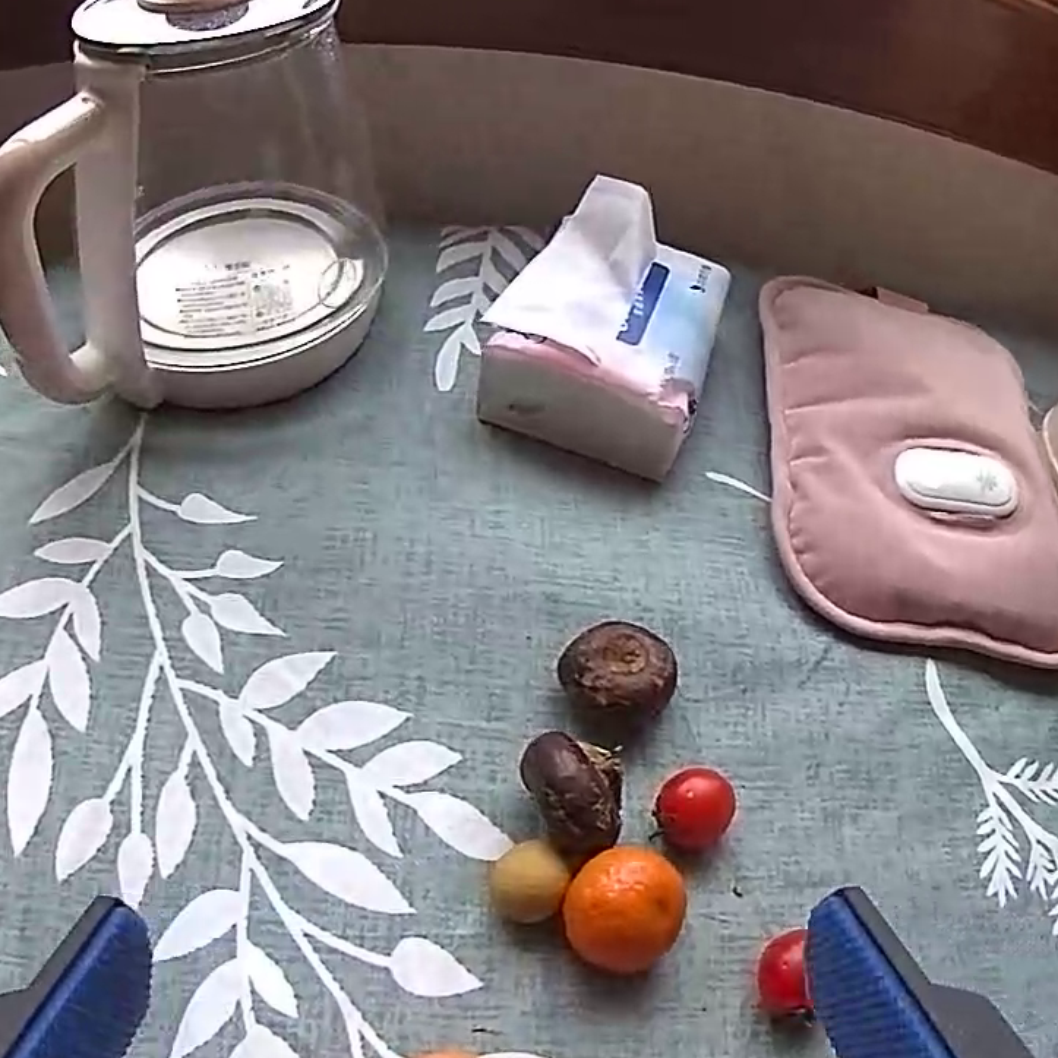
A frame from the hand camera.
Question: To drag a selection box from the center of the pink padded warmer at (864, 378) to the center of the small tan fruit at (530, 874) in top-origin pixel coordinates, would the y displacement be negative or positive?
Answer: positive

Question: Could the robot's hand more easily wrap fully around the pink padded warmer at (864, 378) than around the small orange at (628, 900)?
Answer: no

Question: Which of the pink padded warmer at (864, 378) or the small orange at (628, 900) would be the wrong answer to 'which is bigger in real life?'
Answer: the small orange

Question: From the camera's view, is the claim 'the small orange at (628, 900) is not left of the pink padded warmer at (864, 378)' mistaken?
Answer: yes

Question: Would the lens need a shorter focus distance for the small orange at (628, 900) than for the pink padded warmer at (864, 378)?
Answer: yes

Question: Suppose the small orange at (628, 900) gets towed away from the pink padded warmer at (864, 378). Which side of the small orange at (628, 900) is at the back, left or right?
Answer: right

